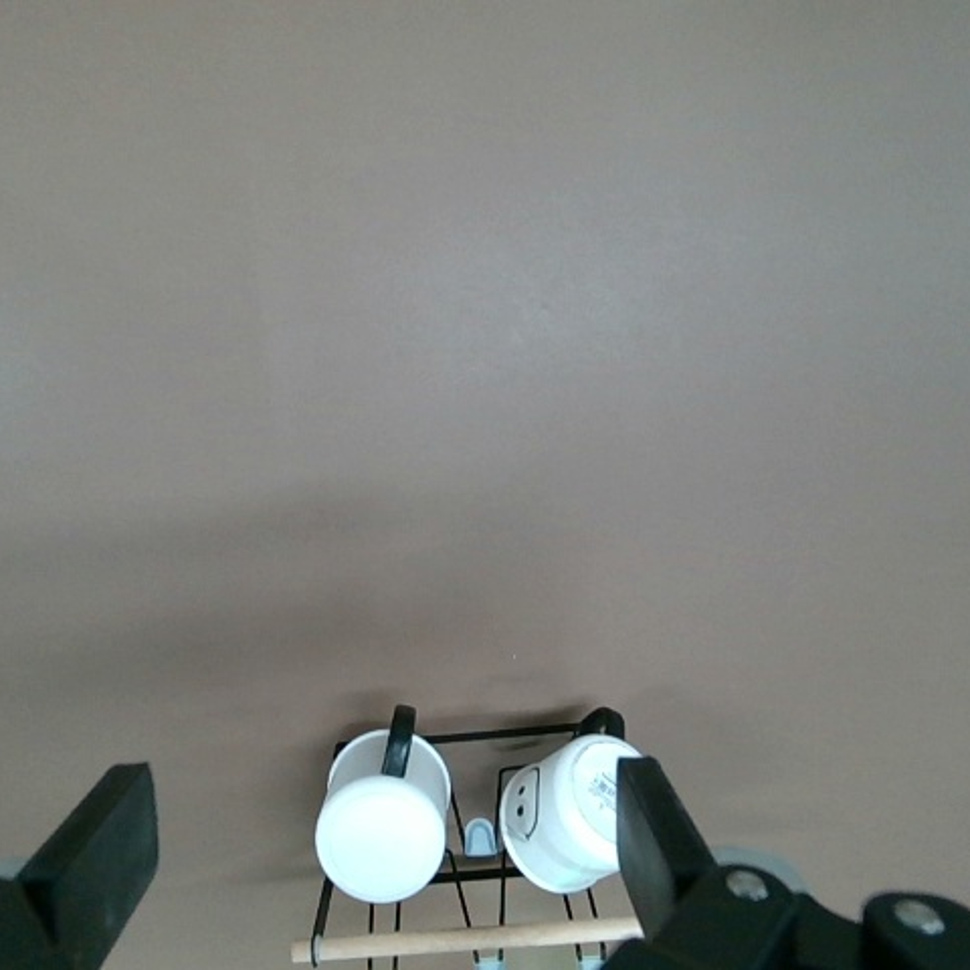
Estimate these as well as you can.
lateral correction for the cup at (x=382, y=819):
left
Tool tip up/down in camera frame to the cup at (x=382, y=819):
down
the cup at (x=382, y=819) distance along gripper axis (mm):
326
